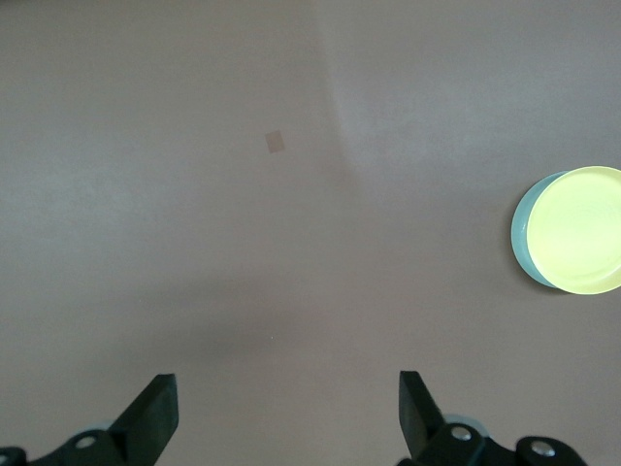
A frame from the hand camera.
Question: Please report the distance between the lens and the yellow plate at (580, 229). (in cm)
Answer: It's about 55.0 centimeters away.

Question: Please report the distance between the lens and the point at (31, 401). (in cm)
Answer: It's about 62.1 centimeters away.

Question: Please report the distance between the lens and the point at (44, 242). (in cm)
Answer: It's about 59.0 centimeters away.

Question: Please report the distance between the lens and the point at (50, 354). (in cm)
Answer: It's about 61.1 centimeters away.

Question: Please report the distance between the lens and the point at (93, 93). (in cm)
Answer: It's about 56.3 centimeters away.

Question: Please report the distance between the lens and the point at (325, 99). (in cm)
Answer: It's about 55.5 centimeters away.

